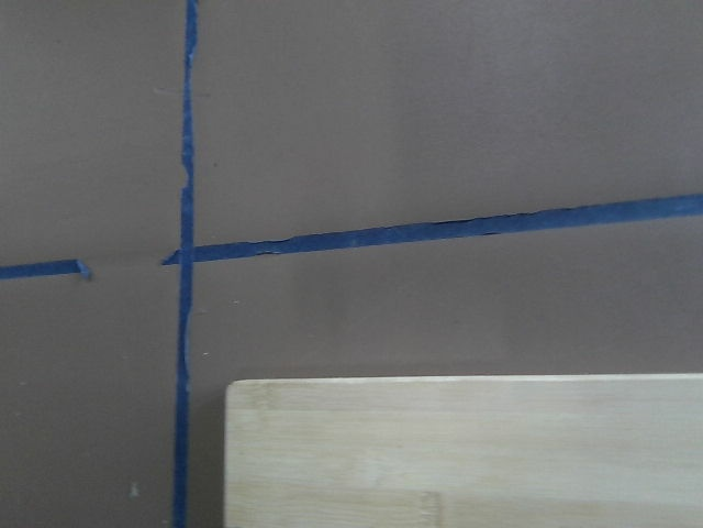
1. Work out how far the surface at (455,193) is from the camera's viewpoint.
A) 28.4cm
B) 13.8cm
A) 28.4cm
2. What's the distance between the surface at (165,287) and the surface at (455,193)?
A) 40.5cm
B) 19.6cm
B) 19.6cm
3. Say the depth of the surface at (104,308).
A) 19.8cm
B) 34.8cm
B) 34.8cm
4. The surface at (658,212) and the surface at (296,43): which of them is farther from the lens?
A) the surface at (296,43)
B) the surface at (658,212)
A) the surface at (296,43)
